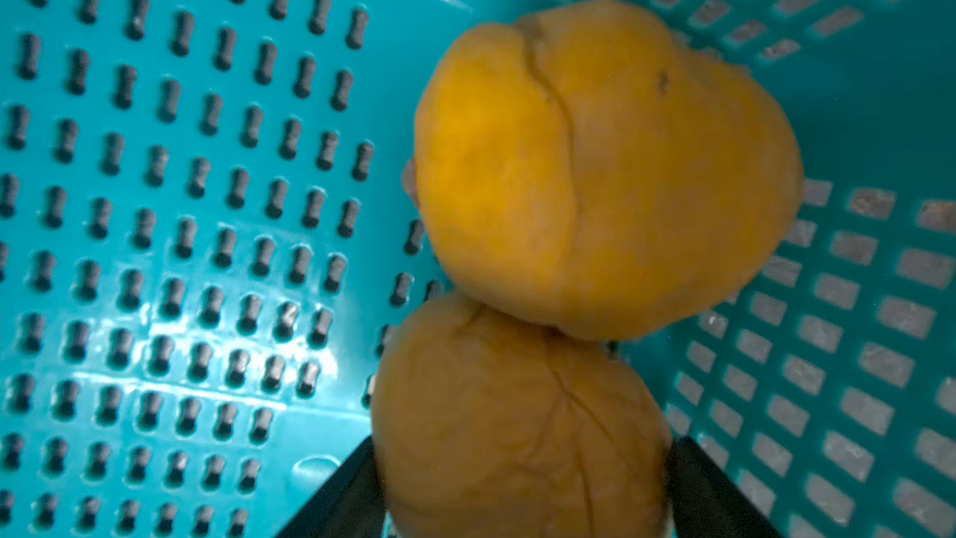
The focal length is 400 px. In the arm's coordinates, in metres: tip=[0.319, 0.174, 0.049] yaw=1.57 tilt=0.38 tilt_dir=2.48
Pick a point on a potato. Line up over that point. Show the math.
Potato: pixel (522, 412)
Spot straight below the gripper: (537, 454)
Error right in the picture ≈ -0.006 m
Error up in the picture ≈ 0.019 m
Picture right, in the arm's axes = (cos(yaw), sin(yaw)) = (cos(1.57), sin(1.57)) = (0.001, 1.000)
Picture up, in the arm's axes = (-sin(yaw), cos(yaw)) = (-1.000, 0.001)
Move = error right × picture right + error up × picture up = -0.006 × (0.001, 1.000) + 0.019 × (-1.000, 0.001) = (-0.019, -0.006) m
Target = tip + move = (0.319, 0.174) + (-0.019, -0.006) = (0.300, 0.168) m
Length of the move = √((-0.019)² + (-0.006)²) = 0.01992 m
Already lined up (within 0.02 m)? 0.01992 < 0.02, so yes
